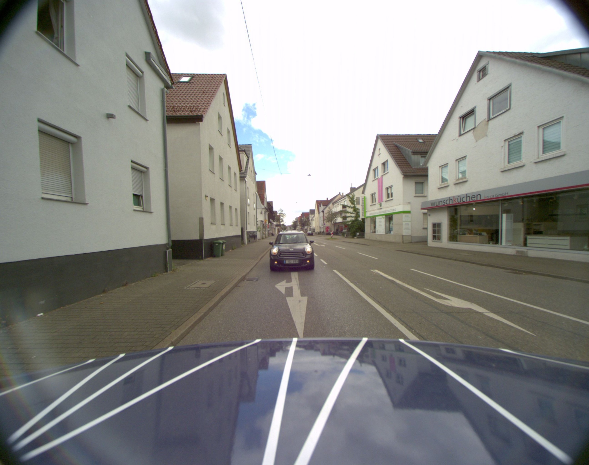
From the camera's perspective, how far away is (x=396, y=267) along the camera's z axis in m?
8.57

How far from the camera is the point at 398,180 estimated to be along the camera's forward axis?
2086cm

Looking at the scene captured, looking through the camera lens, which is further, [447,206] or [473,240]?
[447,206]

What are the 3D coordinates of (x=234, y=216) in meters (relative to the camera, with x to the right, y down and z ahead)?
(-5.03, -1.46, 16.96)

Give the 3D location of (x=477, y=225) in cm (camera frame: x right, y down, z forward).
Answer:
(1423, -70, 1617)

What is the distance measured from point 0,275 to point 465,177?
1885 centimetres

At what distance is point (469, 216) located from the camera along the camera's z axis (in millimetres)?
16171

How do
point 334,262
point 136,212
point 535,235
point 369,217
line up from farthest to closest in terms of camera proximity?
point 369,217
point 535,235
point 334,262
point 136,212

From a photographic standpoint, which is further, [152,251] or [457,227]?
[457,227]

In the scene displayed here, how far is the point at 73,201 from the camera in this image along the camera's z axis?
4.41m

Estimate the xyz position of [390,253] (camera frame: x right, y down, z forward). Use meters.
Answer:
(6.30, 1.21, 13.76)

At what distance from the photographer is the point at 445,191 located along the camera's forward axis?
14865mm

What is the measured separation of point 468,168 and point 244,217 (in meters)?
18.8

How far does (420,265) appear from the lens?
901 cm

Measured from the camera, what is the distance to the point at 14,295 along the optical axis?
332 centimetres

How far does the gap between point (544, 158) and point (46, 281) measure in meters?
16.8

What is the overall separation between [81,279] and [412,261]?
11889 mm

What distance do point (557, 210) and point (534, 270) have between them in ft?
30.9

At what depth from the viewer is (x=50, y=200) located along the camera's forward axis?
4052mm

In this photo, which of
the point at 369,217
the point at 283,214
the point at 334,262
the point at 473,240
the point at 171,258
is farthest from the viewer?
the point at 283,214

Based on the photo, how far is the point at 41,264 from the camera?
370 centimetres

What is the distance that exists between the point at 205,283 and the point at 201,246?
183 inches

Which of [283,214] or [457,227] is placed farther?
[283,214]
